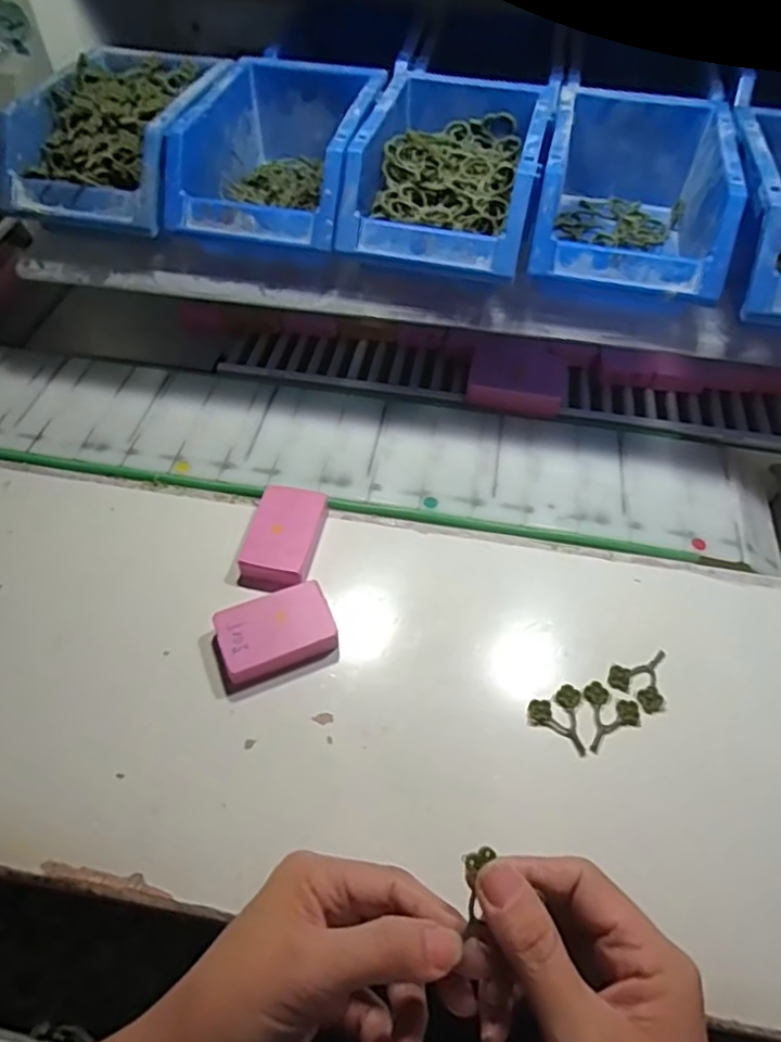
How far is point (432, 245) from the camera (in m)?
0.432
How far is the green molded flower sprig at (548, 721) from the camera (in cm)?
37.9
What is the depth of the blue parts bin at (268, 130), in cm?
48.5
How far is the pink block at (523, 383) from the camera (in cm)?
53.3
